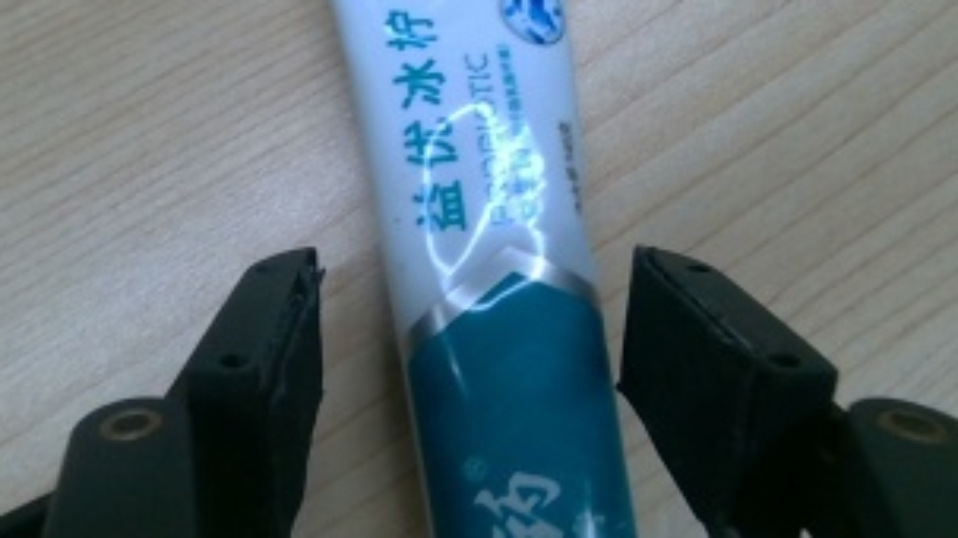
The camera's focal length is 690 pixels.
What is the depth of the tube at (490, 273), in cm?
11.1
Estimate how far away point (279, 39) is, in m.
0.127
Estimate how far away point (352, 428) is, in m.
0.124
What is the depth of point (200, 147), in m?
0.125
